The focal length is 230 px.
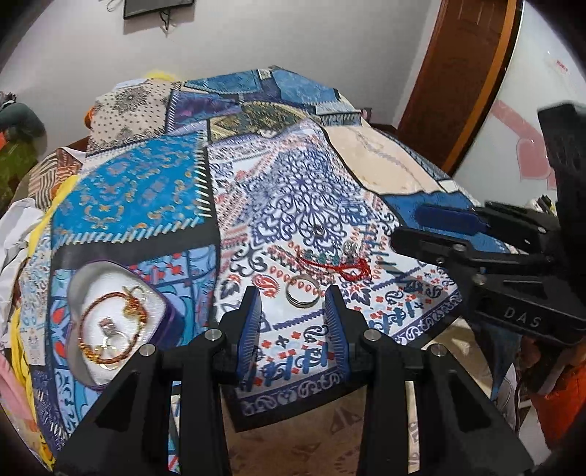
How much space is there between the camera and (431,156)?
1633 mm

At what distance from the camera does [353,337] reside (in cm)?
7.9

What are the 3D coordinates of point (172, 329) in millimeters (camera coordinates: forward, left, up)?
(126, 82, -63)

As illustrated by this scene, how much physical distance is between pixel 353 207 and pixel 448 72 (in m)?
2.064

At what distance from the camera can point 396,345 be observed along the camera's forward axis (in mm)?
71

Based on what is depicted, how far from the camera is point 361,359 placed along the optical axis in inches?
2.72

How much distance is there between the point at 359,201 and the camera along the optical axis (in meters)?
0.201

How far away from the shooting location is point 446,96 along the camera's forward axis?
50.51 inches

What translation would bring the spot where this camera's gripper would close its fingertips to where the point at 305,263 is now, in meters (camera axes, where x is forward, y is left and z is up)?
(0.023, -0.008, 0.016)

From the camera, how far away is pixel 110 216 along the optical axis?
19.0 centimetres

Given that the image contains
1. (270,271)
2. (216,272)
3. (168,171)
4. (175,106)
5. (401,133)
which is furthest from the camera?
(401,133)

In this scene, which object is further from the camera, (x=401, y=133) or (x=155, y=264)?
(x=401, y=133)

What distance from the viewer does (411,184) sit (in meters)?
0.259

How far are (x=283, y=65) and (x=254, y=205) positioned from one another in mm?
1501

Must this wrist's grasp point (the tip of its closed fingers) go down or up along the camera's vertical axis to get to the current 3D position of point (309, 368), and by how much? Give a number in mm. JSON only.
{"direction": "down", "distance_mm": 34}

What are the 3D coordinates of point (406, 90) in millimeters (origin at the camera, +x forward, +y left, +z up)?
(1656, -1102, 1427)

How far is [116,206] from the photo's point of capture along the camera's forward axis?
200 mm

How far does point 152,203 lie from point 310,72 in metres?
1.596

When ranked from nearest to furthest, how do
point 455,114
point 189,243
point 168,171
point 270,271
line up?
point 270,271 < point 189,243 < point 168,171 < point 455,114

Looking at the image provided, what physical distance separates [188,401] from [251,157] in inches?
10.71

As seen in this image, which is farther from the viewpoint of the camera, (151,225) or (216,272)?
(151,225)

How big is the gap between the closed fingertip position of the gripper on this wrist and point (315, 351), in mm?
36

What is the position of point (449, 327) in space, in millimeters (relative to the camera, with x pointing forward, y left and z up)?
(108, -98, -57)

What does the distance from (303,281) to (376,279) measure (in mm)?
51

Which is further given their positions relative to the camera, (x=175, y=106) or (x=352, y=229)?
(x=175, y=106)

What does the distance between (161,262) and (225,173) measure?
0.134 meters

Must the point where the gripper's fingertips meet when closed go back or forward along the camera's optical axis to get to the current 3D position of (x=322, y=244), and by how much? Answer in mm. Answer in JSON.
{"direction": "forward", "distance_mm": 34}
